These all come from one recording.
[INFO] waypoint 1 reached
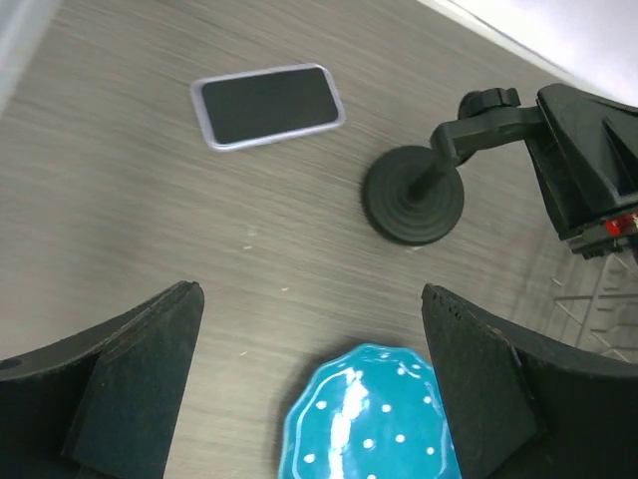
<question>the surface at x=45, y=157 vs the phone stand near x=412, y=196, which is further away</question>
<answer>the phone stand near x=412, y=196</answer>
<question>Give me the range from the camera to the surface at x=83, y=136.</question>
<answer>35.8 cm</answer>
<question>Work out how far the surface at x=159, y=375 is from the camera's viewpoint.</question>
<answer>10.6 cm</answer>
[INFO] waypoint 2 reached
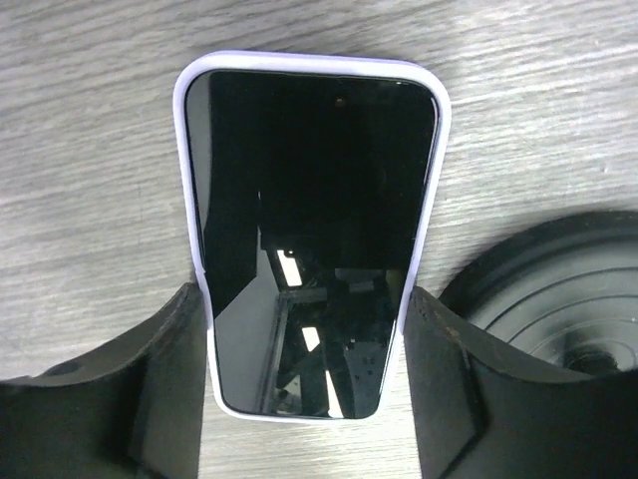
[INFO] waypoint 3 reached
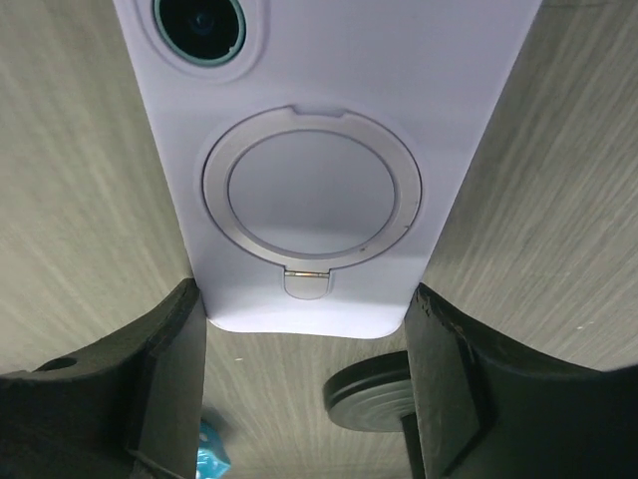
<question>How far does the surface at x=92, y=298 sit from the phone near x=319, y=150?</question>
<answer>11.9 cm</answer>
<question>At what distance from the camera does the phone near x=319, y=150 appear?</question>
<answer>9.3 cm</answer>
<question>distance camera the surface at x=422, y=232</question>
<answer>11.4 cm</answer>
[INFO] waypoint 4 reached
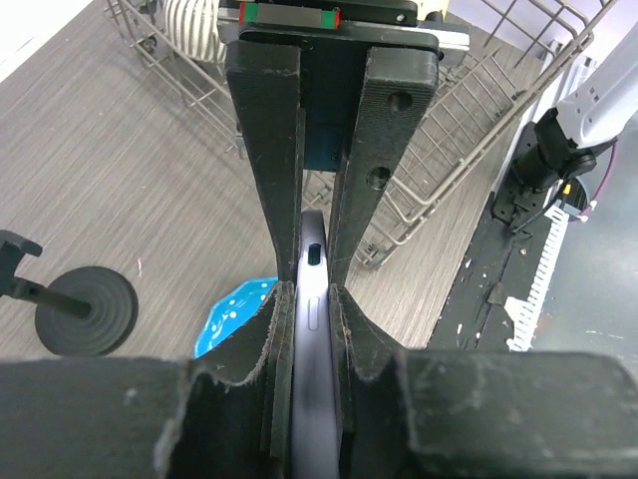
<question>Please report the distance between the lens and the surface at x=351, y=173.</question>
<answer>14.5 cm</answer>
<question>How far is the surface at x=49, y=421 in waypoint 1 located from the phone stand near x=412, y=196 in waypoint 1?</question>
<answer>39.9 cm</answer>
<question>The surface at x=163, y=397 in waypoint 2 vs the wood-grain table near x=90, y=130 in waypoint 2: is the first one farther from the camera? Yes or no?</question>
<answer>no</answer>
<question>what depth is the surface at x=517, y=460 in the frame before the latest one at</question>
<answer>6.5 cm</answer>
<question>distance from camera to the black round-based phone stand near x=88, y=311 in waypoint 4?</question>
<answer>45.1 cm</answer>
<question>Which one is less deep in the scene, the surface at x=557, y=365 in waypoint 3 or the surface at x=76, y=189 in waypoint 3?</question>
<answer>the surface at x=557, y=365 in waypoint 3</answer>
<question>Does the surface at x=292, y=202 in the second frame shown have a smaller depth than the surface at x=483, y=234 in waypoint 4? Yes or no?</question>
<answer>yes</answer>
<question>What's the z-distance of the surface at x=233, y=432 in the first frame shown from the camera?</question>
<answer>35.7 cm</answer>
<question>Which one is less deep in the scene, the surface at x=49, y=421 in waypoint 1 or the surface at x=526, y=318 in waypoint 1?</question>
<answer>the surface at x=49, y=421 in waypoint 1</answer>
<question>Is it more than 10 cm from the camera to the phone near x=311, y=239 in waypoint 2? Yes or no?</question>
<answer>yes</answer>
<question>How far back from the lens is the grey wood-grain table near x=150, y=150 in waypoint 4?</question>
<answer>55.1 cm</answer>
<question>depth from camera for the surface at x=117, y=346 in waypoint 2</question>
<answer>8.2 cm</answer>
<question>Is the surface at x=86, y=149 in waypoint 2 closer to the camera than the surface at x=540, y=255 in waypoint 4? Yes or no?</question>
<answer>yes</answer>
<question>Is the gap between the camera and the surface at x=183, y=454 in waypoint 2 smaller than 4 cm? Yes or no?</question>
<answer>no</answer>
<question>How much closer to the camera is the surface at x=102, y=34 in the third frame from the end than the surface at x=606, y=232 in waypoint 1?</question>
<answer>10.7 cm</answer>
